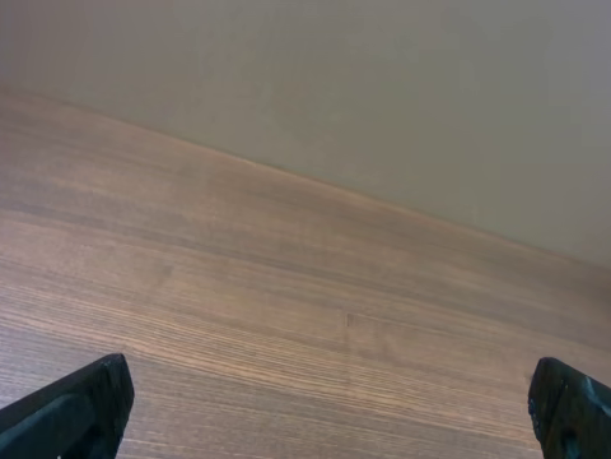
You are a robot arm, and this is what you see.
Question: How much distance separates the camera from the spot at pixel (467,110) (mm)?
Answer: Roughly 561 mm.

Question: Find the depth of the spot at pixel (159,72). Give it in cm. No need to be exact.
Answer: It's roughly 56 cm from the lens.

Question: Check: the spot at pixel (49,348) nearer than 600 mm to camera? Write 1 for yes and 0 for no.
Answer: 1

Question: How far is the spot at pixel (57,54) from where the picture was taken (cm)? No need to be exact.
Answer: Roughly 56 cm.

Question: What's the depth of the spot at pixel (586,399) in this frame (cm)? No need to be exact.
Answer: Around 7 cm.

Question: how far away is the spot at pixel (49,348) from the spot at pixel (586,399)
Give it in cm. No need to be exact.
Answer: I'd say 30 cm.

